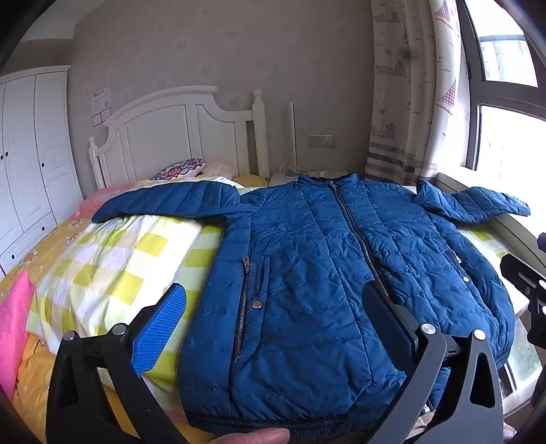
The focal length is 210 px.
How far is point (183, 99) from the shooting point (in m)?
1.096

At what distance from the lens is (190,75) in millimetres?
1048

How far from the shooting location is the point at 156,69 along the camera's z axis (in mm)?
1002

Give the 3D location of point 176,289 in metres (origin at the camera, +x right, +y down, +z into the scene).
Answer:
(-0.049, 0.031, 0.095)

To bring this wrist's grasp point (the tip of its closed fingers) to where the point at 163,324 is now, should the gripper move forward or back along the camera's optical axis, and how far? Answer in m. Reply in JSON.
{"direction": "back", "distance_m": 0.054}

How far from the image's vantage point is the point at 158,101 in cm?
108.4

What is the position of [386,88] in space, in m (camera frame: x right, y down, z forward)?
(0.592, -0.727, 0.817)

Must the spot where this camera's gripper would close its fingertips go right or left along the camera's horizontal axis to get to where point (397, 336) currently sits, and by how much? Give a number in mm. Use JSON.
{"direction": "right", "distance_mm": 49}

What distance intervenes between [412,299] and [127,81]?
1.955 meters

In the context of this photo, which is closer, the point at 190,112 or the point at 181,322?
the point at 181,322

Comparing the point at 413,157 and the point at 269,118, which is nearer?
the point at 413,157

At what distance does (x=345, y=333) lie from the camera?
19.7 centimetres

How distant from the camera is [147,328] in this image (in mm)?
65

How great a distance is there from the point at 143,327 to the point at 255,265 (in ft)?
0.856

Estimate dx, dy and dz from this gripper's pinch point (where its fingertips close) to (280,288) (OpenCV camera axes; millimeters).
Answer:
(9, 49, 146)

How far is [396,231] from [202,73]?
4.610 ft

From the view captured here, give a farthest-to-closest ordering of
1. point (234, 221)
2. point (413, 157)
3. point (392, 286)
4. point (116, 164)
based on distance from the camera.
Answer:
1. point (116, 164)
2. point (413, 157)
3. point (234, 221)
4. point (392, 286)

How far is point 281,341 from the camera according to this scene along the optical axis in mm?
204

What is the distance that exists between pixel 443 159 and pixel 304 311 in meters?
0.781

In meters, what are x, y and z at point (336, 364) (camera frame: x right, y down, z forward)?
(0.061, 0.135, 0.168)

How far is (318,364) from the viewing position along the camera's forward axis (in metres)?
0.172

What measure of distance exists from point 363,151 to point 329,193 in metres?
0.932

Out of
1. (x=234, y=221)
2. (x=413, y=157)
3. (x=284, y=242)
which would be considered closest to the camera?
(x=284, y=242)

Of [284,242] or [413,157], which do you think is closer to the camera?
[284,242]

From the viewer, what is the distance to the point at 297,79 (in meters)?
1.064

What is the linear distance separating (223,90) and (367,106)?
0.934 m

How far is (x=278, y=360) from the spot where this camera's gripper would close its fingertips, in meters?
0.114
